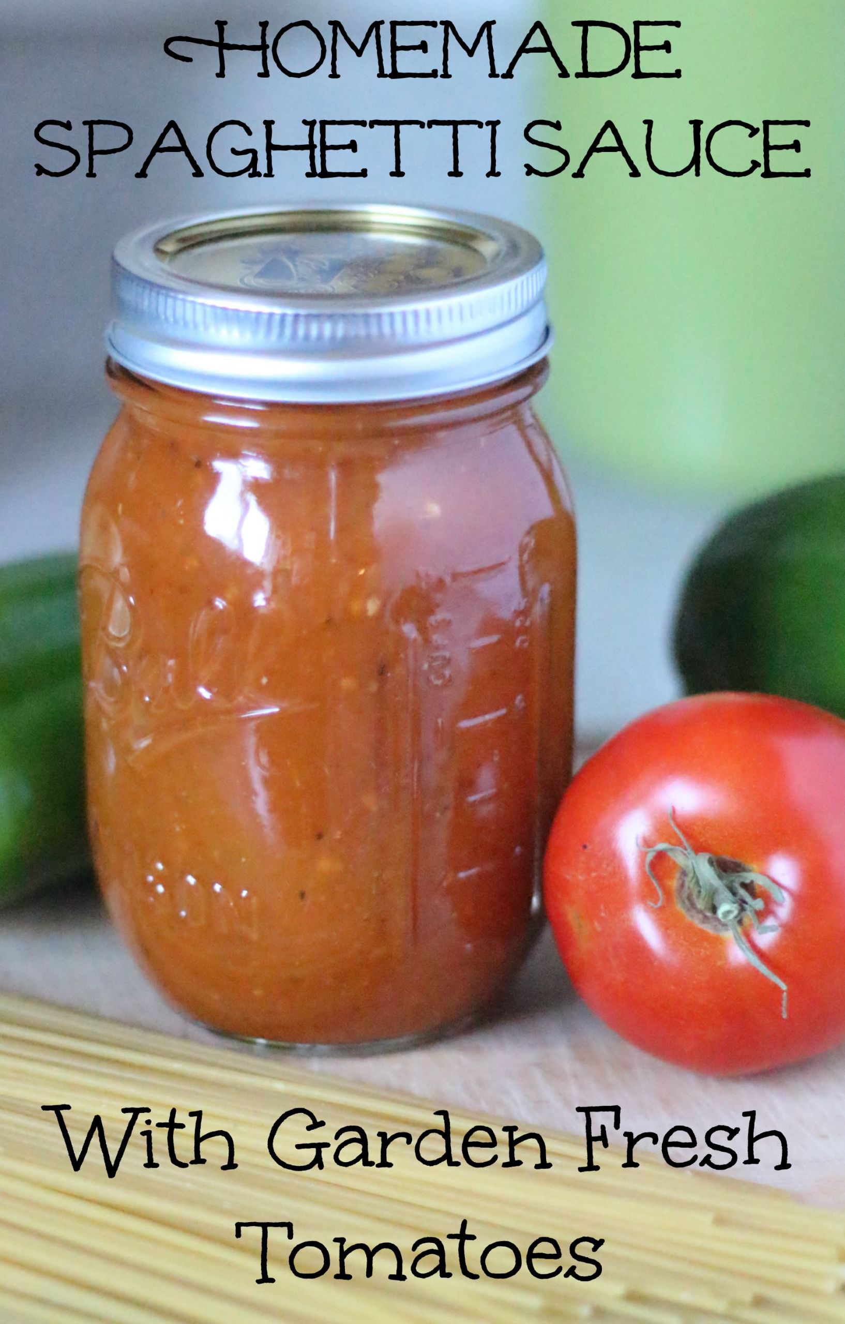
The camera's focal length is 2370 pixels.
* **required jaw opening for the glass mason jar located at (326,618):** 8.1cm
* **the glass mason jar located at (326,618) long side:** 13.9cm
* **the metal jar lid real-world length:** 6.9cm
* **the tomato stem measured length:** 3.4cm
